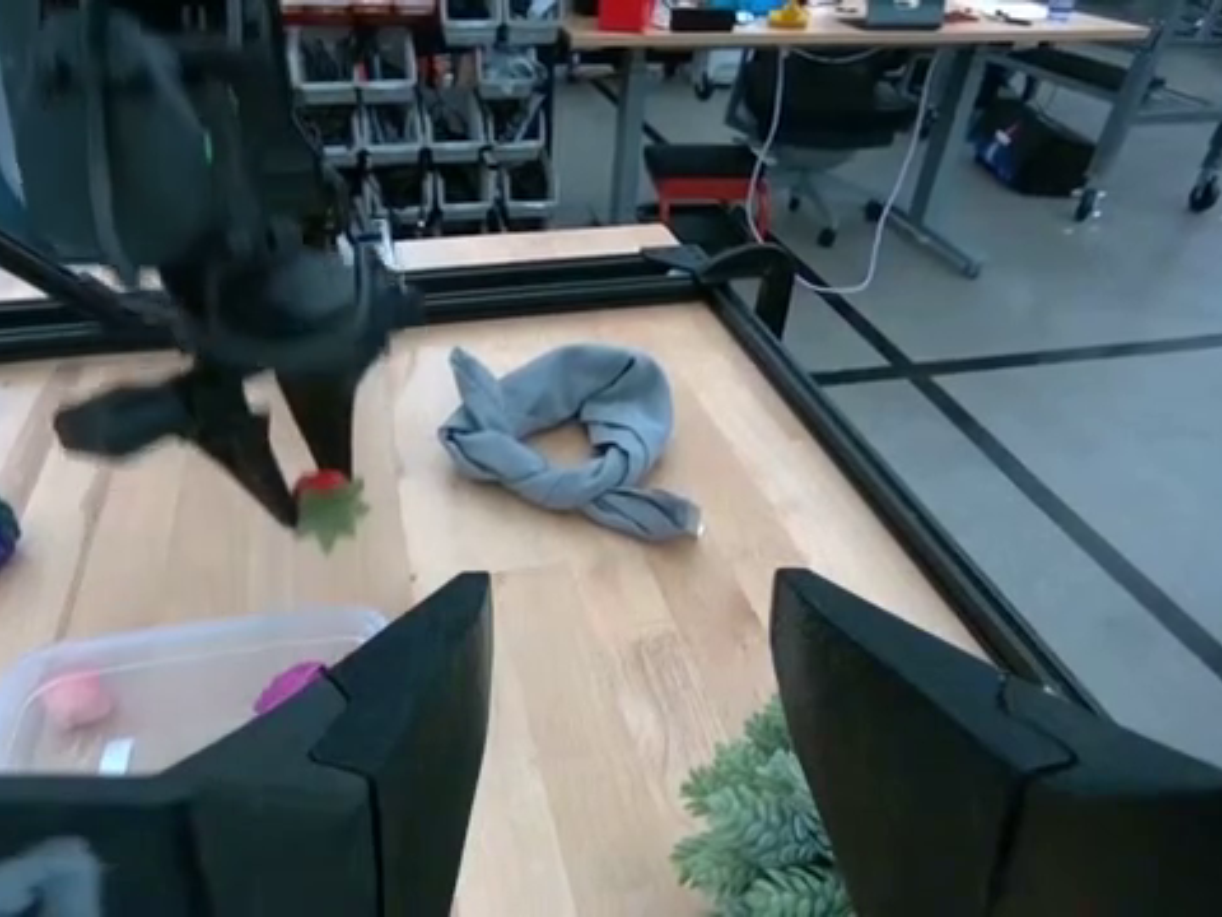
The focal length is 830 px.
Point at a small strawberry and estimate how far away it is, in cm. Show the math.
Position in the image: (329, 495)
Endpoints: (293, 488), (354, 524)
Apparent size = sqrt((354 - 293)^2 + (524 - 488)^2) = 71 px
Actual size: about 3.6 cm
Distance = focal length * actual size / apparent size = 830 * 3.6 / 71 = 42.1 cm
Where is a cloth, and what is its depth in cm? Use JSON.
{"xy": [589, 383], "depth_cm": 59.1}
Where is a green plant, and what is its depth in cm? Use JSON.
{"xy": [754, 862], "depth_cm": 24.4}
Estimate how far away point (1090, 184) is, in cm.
325.7
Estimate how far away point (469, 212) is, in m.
2.396
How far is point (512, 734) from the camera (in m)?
0.401
